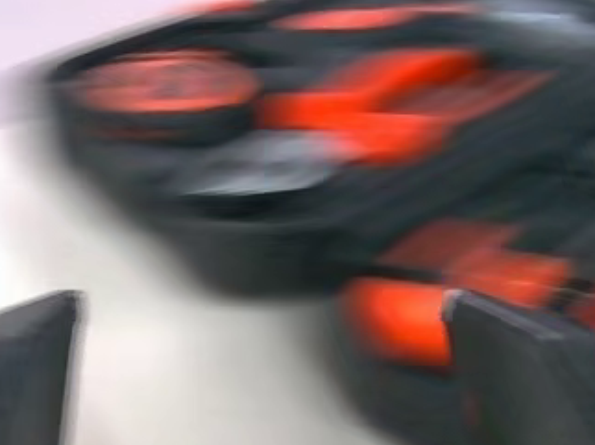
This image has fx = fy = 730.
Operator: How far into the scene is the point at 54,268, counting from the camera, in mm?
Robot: ~207 millimetres
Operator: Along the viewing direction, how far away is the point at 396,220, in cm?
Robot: ~19.7 centimetres
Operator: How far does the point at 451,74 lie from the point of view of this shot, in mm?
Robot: ~277 millimetres
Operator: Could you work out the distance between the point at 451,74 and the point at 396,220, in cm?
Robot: ~10.0 centimetres
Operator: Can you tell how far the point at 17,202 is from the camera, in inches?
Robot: ~9.2 inches
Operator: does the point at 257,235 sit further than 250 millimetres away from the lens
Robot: No
